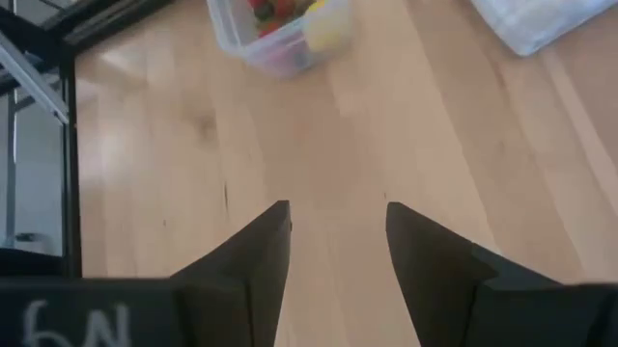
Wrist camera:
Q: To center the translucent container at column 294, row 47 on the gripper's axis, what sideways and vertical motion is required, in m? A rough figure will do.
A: Left 0.02 m, up 0.06 m.
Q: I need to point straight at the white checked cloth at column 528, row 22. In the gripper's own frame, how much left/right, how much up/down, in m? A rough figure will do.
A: Right 0.16 m, up 0.08 m.
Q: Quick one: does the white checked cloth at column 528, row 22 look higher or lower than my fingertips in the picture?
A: Higher.
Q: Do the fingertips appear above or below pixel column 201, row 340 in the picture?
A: Above.
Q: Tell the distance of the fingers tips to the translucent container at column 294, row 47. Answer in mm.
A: 220 mm.
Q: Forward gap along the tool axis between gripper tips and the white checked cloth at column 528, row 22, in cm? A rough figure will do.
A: 17 cm.
